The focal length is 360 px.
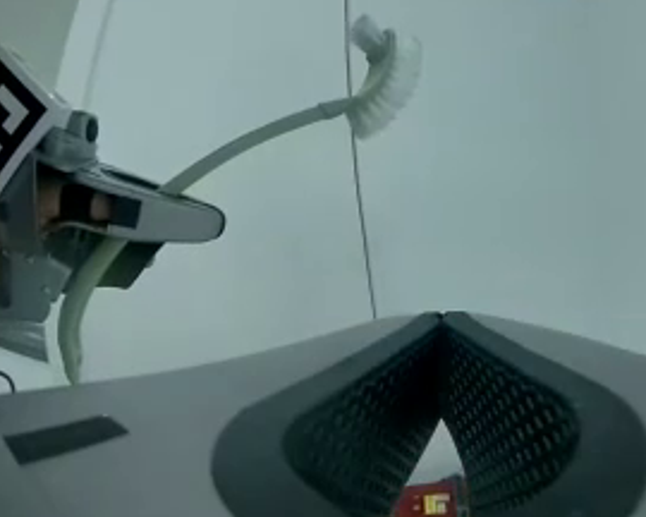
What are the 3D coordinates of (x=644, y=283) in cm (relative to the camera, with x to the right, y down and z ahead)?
(83.5, 13.6, 75.9)

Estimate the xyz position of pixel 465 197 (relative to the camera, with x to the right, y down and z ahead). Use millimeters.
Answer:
(361, -146, 888)

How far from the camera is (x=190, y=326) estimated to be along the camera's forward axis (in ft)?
3.141

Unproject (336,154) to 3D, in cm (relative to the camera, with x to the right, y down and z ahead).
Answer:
(2.4, -24.6, 86.9)

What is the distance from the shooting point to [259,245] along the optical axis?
0.914 meters

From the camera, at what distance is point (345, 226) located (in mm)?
904

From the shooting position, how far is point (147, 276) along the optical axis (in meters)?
0.932

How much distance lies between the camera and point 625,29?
66.6 centimetres

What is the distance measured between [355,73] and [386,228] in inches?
15.68

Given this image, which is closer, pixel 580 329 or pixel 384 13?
pixel 384 13

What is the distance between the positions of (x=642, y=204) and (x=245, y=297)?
106.8 cm

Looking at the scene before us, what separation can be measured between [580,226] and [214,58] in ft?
3.663

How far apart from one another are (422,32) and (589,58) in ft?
1.889

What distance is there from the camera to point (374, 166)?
2.866ft

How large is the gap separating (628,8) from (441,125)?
73.0cm

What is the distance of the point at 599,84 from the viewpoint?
0.812m

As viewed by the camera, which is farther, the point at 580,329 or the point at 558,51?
the point at 580,329

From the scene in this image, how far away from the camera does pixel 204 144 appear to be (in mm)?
871

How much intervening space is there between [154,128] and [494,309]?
984 millimetres

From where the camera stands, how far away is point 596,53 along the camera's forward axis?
0.790 meters
